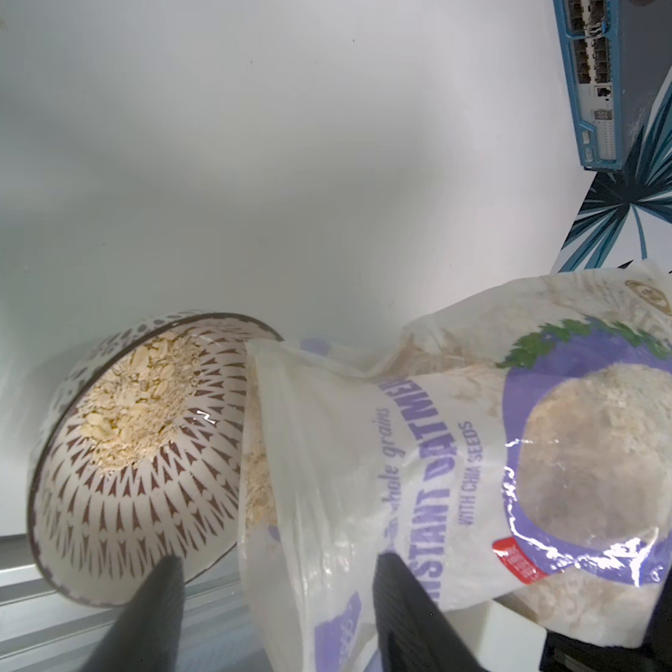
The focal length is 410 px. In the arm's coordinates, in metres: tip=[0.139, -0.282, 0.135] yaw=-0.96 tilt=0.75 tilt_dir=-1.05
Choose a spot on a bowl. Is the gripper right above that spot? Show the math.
Bowl: pixel (113, 516)
Where the gripper would land: (81, 355)
Error right in the image ≈ -0.011 m, ignoring height (the point only appears right of the landing spot because of the viewpoint)
Error up in the image ≈ -0.058 m
Image right, in the arm's axes = (cos(yaw), sin(yaw)) = (cos(-0.96), sin(-0.96)) = (0.574, -0.819)
Image up, in the arm's axes = (-sin(yaw), cos(yaw)) = (0.819, 0.574)
Move = error right × image right + error up × image up = -0.011 × (0.574, -0.819) + (-0.058) × (0.819, 0.574) = (-0.054, -0.024) m
Goal = tip + move = (0.139, -0.282) + (-0.054, -0.024) = (0.085, -0.306) m
Distance to move = √((-0.054)² + (-0.024)²) = 0.059 m
Lined up (within 0.02 m)? 0.059 ≥ 0.02, so no
